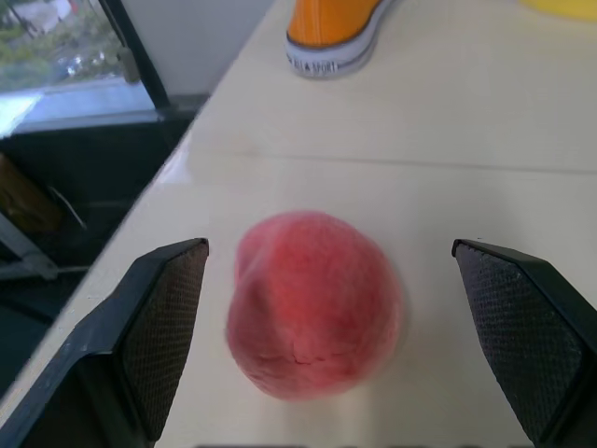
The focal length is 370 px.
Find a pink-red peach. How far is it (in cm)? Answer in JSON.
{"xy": [312, 317], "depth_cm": 11.4}
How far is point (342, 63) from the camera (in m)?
0.290
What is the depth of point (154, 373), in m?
0.068
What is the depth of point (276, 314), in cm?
11.6
